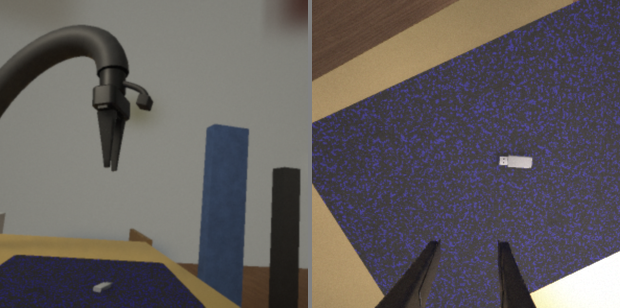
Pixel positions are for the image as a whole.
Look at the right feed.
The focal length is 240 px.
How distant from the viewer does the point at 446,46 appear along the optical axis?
0.345 metres

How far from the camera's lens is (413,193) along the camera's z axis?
34.6 cm

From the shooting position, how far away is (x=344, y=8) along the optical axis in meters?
1.125

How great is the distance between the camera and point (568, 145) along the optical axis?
343 mm

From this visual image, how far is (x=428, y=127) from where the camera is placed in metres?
0.345

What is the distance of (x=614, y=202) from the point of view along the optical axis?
0.343 metres

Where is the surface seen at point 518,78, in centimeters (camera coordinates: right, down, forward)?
(7.5, -10.0, 34.3)

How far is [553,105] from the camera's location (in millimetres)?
342

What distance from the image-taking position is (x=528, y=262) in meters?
0.346
